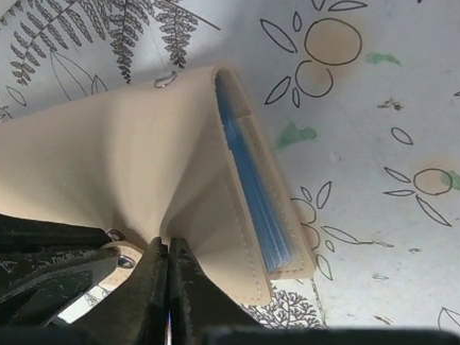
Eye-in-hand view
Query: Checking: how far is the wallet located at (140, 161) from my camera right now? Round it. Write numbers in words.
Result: fourteen centimetres
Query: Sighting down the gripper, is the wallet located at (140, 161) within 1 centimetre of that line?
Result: no
